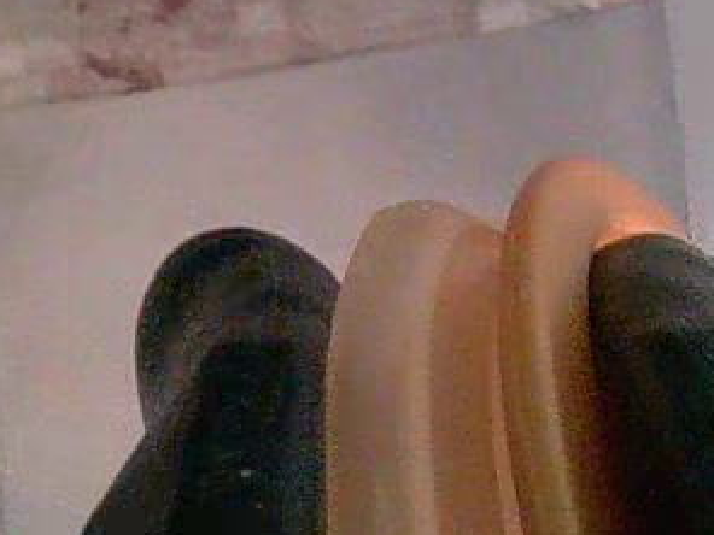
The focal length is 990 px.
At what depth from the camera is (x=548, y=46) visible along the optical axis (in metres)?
0.71

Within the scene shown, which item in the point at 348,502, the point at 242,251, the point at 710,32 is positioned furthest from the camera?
the point at 710,32

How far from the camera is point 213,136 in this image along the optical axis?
690mm

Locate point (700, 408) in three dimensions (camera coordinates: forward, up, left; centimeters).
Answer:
(6.4, -0.9, -2.2)

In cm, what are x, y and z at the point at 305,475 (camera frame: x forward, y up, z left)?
(6.4, -1.3, 0.3)

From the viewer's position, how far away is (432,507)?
65 millimetres

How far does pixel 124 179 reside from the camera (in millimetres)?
684

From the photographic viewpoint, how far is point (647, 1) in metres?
0.72

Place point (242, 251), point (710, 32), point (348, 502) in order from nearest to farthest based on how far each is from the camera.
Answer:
point (348, 502), point (242, 251), point (710, 32)

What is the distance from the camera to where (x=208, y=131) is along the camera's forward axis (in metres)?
0.69

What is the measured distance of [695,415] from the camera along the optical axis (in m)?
0.06

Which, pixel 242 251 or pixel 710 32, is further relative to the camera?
pixel 710 32

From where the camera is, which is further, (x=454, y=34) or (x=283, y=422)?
(x=454, y=34)

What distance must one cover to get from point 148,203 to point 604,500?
644mm

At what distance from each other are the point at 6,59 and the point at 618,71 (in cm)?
43.7

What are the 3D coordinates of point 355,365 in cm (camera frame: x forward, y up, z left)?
(7.4, -0.7, 0.0)

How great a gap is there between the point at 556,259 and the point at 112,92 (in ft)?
2.09

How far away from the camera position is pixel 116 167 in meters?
0.68

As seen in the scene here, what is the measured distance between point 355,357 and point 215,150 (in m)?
0.63

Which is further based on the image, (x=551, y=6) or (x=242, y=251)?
(x=551, y=6)

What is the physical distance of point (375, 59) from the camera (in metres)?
0.70

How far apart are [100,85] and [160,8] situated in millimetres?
68
